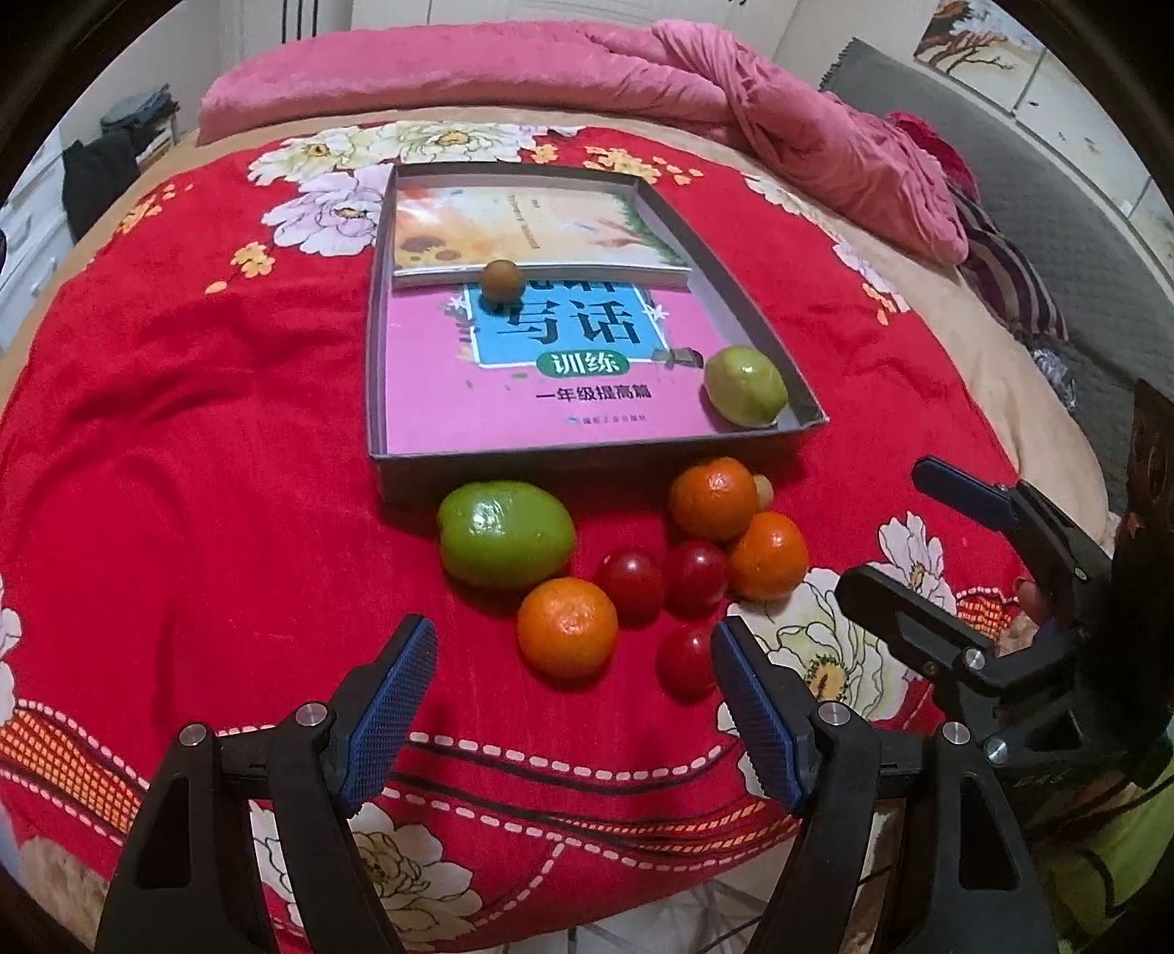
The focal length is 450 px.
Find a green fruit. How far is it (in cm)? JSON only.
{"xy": [507, 534], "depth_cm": 15.8}
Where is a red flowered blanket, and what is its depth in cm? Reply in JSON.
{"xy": [202, 555], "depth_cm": 14.2}
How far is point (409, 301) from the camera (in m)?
0.232
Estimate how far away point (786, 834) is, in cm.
16.4
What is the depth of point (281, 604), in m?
0.145
